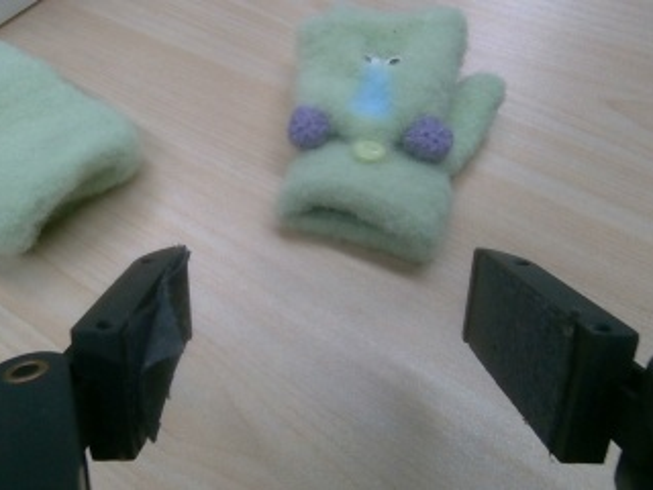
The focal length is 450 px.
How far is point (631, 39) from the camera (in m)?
0.201
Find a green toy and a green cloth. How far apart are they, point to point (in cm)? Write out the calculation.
Green toy: at (390, 119), depth ~ 15.5 cm
Green cloth: at (13, 148), depth ~ 15.4 cm
Gap in the image plane ~ 13.2 cm
Depth gap = 15.5 - 15.4 = 0.1 cm
Distance = sqrt(gap in the image plane**2 + depth gap**2) = sqrt(13.2**2 + 0.1**2) = 13.2 cm
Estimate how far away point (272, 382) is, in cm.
13.3
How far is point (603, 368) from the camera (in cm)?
6.4
